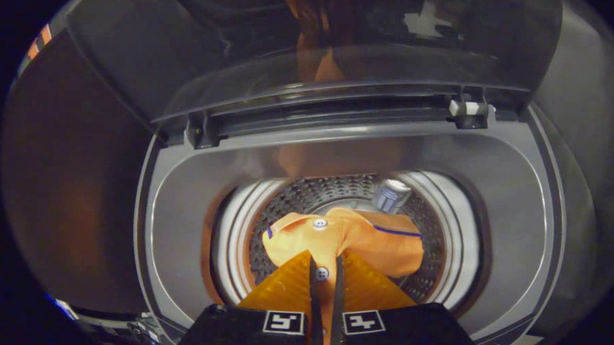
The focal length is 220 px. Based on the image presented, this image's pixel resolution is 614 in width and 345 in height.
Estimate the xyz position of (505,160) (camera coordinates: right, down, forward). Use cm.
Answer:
(14.7, -0.8, 11.6)

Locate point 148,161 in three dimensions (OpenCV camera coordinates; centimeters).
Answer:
(-16.0, -1.0, 18.0)

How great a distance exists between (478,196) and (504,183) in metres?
0.032

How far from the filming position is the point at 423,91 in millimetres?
126

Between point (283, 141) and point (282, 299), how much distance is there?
0.113 metres

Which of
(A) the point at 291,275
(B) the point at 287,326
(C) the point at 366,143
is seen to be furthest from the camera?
(C) the point at 366,143

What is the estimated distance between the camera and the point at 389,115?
0.463ft

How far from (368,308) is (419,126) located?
0.423 feet

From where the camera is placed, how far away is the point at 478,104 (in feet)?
0.375

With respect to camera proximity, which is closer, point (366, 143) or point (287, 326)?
point (287, 326)

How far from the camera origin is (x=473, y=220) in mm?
150

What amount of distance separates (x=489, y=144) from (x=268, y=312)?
0.587 feet

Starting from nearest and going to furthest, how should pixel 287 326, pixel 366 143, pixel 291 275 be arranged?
pixel 287 326 < pixel 291 275 < pixel 366 143

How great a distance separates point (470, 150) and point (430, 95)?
5.8 centimetres

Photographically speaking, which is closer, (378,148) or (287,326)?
(287,326)

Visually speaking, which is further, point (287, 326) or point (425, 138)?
point (425, 138)

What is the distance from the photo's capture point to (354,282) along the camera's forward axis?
0.330 feet

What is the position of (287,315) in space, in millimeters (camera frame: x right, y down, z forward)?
(-9, 61, 66)

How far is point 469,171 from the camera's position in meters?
0.151

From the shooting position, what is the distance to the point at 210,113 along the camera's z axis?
162 millimetres

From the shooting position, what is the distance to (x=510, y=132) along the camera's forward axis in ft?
0.358

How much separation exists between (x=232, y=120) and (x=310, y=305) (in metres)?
0.158

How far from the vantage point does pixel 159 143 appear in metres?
0.195
